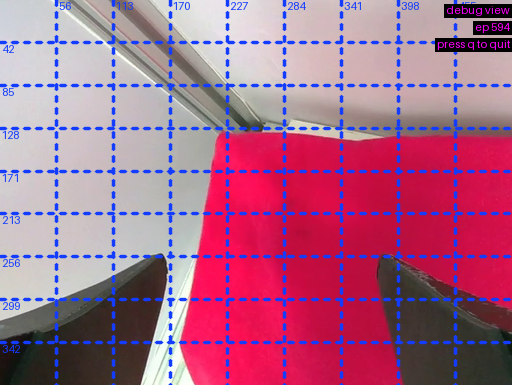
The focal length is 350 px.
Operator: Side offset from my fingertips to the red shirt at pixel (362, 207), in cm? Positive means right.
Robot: +5.7
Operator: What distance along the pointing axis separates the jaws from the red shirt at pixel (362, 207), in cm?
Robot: 6.9
